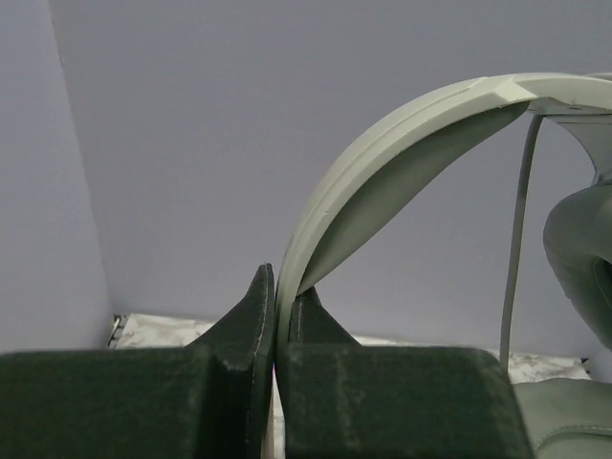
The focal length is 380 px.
What's the camera depth reading for the surface at 330,40? (in cm) Reply in plain English.
=> About 51.7 centimeters from the camera.
What's the camera depth reading for the surface at 507,173? (in cm) Reply in plain English.
=> About 63.9 centimeters from the camera.
What's the camera depth reading for the surface at 21,273? (in cm) Reply in plain English.
=> About 48.3 centimeters from the camera.
What's the camera depth reading for the surface at 465,143? (in cm) Reply in plain English.
=> About 10.9 centimeters from the camera.
What's the camera depth reading for the surface at 500,236? (in cm) Reply in plain English.
=> About 72.1 centimeters from the camera.
What's the camera depth reading for the surface at 524,293? (in cm) Reply in plain English.
=> About 81.7 centimeters from the camera.
